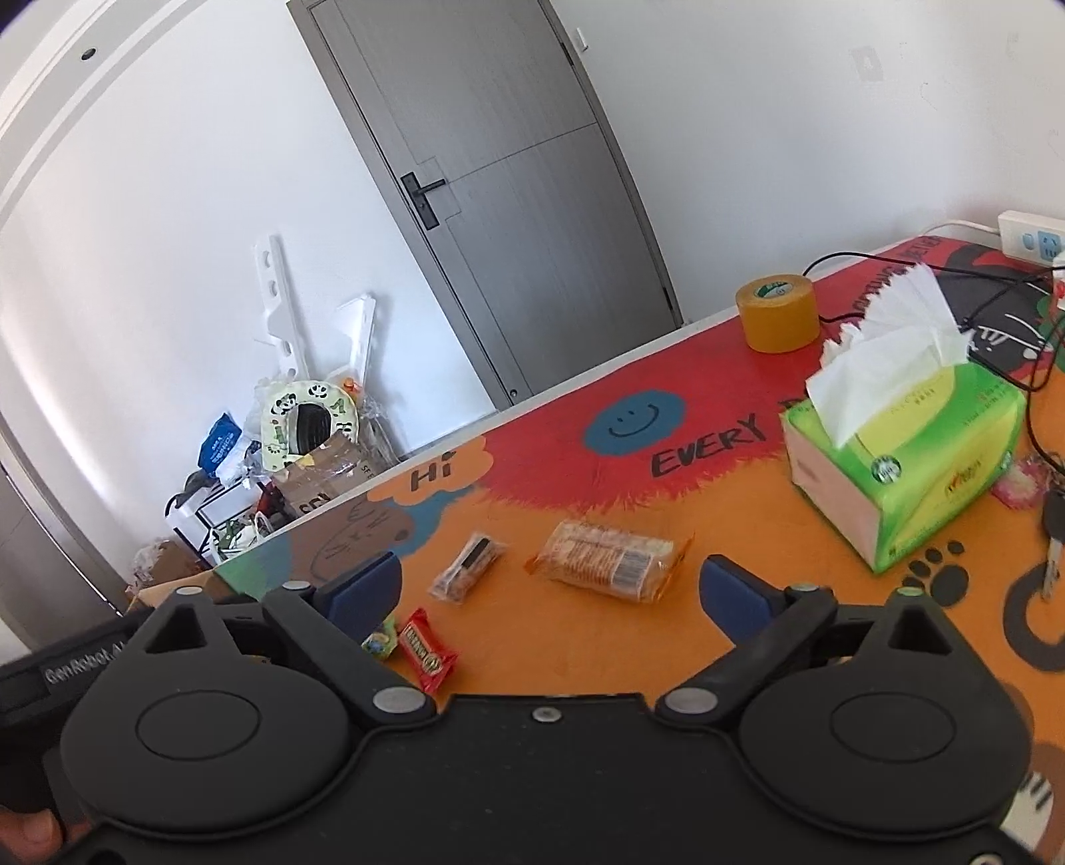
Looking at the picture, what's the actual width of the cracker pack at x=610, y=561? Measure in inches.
About 1.6 in, judging by the image.

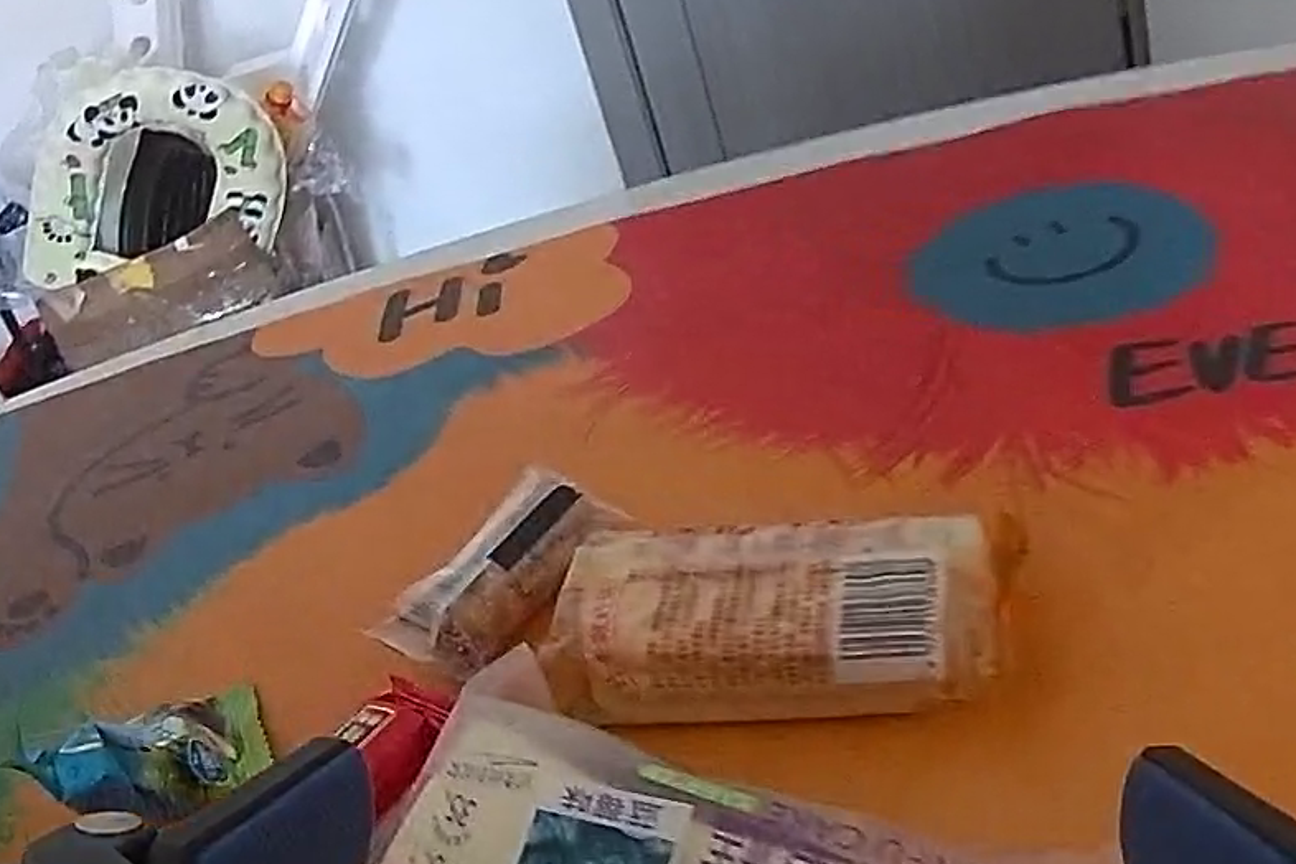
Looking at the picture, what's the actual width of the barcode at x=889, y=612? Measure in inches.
About 0.7 in, judging by the image.

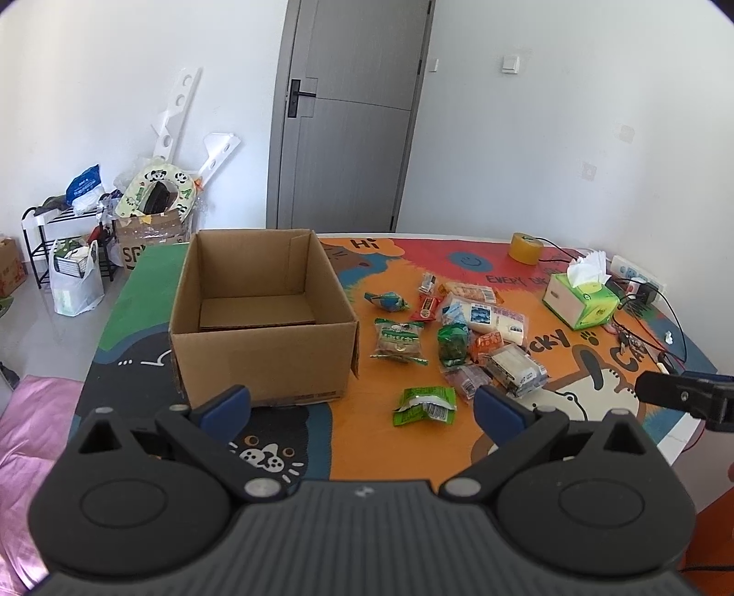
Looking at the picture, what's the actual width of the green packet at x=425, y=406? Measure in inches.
About 1.3 in, judging by the image.

